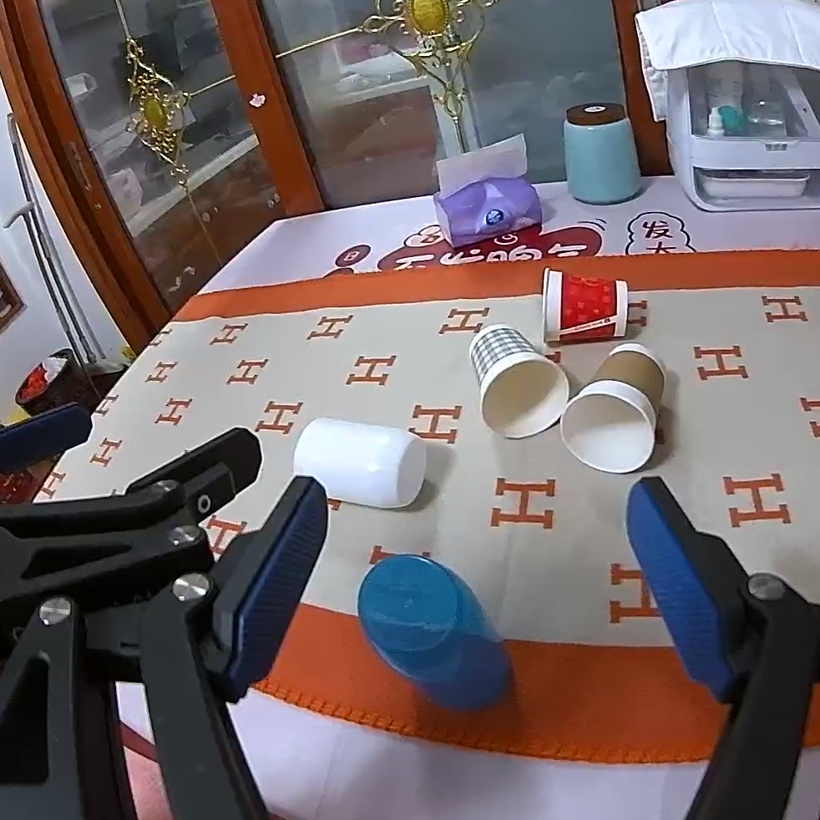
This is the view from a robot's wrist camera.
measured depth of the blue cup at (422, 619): 21.4 cm
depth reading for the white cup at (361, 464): 36.3 cm
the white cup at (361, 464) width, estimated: 6.1 cm
